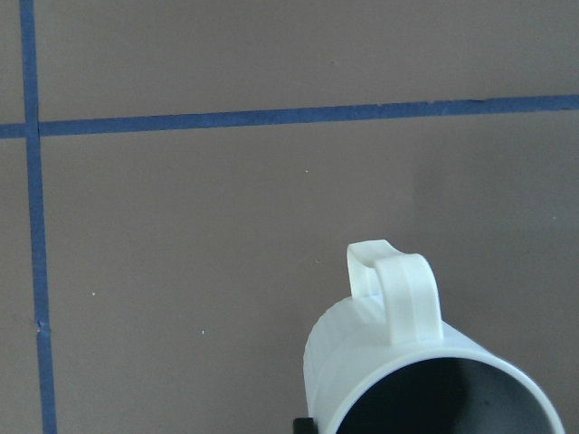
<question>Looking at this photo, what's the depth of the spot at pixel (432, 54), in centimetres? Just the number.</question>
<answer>27.6</answer>
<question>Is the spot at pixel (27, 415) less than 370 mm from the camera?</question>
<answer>Yep</answer>
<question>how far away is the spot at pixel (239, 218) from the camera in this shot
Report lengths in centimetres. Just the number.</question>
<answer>28.3</answer>
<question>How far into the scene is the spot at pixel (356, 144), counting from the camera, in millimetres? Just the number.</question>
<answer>279</answer>
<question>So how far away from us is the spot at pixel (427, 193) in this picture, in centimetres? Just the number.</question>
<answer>27.8</answer>
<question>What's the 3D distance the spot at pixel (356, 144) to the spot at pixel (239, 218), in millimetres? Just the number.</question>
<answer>93</answer>
